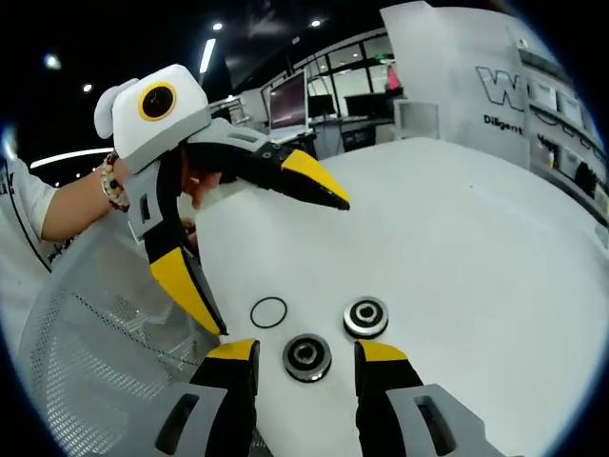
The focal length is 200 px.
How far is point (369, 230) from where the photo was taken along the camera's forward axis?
300 mm

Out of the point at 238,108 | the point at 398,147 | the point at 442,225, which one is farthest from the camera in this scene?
the point at 238,108

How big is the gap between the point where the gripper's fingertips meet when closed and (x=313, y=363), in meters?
0.041

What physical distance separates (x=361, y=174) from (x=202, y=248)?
426mm

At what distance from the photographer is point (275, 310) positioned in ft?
0.708

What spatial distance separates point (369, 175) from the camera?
48.9cm

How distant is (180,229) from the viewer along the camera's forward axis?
10.0cm

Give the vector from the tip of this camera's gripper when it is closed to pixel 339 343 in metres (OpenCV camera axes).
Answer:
(0.026, 0.033, 0.046)

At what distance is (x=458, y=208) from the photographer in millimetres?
305

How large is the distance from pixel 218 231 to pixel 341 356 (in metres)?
0.346

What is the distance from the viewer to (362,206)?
14.37 inches

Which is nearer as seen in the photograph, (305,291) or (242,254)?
(305,291)

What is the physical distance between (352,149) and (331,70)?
256.8 centimetres

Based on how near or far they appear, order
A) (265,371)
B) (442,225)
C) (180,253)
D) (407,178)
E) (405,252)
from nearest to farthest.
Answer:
(180,253), (265,371), (405,252), (442,225), (407,178)

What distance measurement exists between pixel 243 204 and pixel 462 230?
1.584 ft

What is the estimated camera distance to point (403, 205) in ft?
1.122

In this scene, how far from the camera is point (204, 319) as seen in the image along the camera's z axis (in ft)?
0.275

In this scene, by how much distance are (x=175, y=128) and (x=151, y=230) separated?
0.071 meters

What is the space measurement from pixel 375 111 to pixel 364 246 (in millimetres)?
3271

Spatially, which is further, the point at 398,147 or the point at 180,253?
the point at 398,147

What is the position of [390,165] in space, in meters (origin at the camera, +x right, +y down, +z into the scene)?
(0.252, -0.234, 0.536)

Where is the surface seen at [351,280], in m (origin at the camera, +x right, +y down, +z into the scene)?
(0.053, 0.044, 0.232)

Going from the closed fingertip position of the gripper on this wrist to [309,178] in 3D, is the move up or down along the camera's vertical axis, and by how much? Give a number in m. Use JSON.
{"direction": "up", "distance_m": 0.103}

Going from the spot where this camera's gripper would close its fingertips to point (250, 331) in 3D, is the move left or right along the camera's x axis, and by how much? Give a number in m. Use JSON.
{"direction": "left", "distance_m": 0.065}

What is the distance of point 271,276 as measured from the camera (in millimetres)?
262

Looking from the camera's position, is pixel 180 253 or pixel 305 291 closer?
pixel 180 253

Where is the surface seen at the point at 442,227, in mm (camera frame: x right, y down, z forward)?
(220, -26, 272)
